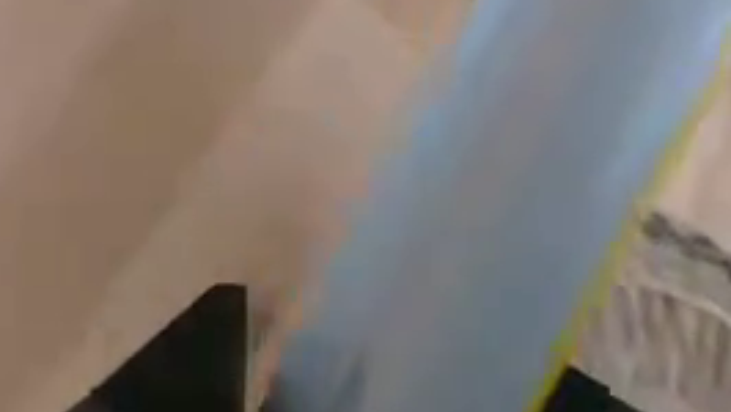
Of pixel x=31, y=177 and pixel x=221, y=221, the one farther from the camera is pixel x=221, y=221.
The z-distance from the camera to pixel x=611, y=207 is 6.4 cm.
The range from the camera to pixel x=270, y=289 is 25.6 cm.
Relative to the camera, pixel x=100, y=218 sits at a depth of 22.3 cm.
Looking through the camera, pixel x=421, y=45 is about 30.4 cm away.
